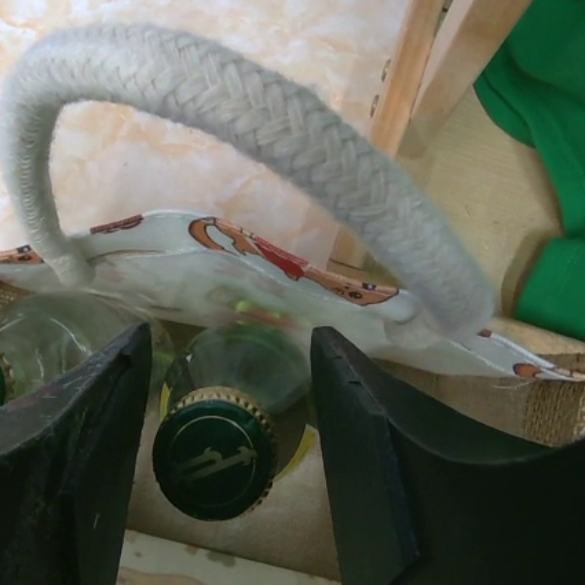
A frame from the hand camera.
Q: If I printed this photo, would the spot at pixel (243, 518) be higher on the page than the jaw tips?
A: No.
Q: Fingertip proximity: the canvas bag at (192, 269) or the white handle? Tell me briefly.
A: It's the canvas bag.
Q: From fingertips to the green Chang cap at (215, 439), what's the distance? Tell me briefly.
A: approx 41 millimeters
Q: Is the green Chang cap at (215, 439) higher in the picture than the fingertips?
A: No.
